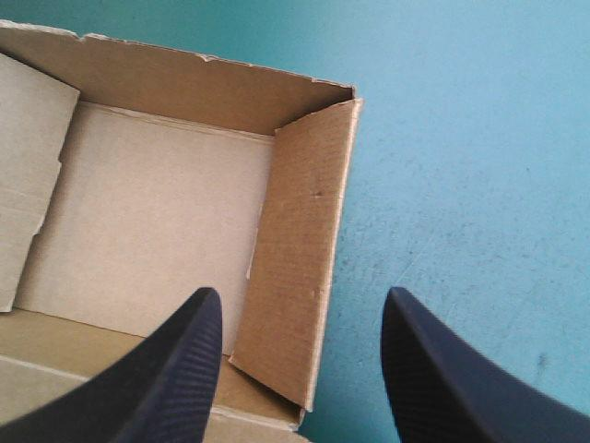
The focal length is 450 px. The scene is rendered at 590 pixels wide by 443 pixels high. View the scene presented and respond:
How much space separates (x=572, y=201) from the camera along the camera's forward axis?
1.176ft

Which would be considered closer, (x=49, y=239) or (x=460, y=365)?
(x=460, y=365)

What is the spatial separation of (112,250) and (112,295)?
35 millimetres

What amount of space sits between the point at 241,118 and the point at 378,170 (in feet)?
0.389

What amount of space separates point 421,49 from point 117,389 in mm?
383

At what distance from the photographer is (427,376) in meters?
0.086

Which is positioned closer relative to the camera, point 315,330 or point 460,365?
point 460,365

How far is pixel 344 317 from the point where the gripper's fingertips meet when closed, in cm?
23.7

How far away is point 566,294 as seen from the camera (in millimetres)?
344

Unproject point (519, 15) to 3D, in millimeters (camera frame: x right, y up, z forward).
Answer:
(194, 159, 395)

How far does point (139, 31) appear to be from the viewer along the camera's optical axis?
408 mm

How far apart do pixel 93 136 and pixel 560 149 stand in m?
0.381

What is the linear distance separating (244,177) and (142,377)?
0.304 m

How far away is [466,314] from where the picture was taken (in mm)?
345

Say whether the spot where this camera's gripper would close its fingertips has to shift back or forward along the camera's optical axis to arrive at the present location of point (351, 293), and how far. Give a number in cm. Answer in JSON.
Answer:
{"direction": "forward", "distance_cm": 23.0}

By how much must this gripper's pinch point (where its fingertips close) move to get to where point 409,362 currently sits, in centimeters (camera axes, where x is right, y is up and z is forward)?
(2.3, -0.2, -2.7)

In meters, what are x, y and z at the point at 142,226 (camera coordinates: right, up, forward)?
(-0.122, -0.021, 0.369)

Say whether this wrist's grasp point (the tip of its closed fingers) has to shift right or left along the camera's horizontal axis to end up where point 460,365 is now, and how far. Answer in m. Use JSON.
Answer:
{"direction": "right", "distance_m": 0.028}

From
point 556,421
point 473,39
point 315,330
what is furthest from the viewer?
point 473,39

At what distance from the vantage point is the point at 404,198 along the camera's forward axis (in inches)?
14.44

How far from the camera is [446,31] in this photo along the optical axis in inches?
15.57

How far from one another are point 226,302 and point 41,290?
0.475ft

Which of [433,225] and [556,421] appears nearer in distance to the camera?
[556,421]

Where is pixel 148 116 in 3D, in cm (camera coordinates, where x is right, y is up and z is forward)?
(-12.2, 7.0, 38.6)

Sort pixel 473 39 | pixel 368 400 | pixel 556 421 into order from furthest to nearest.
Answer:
pixel 473 39, pixel 368 400, pixel 556 421

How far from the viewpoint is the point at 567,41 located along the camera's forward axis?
1.271ft

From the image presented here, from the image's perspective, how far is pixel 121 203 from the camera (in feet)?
1.222
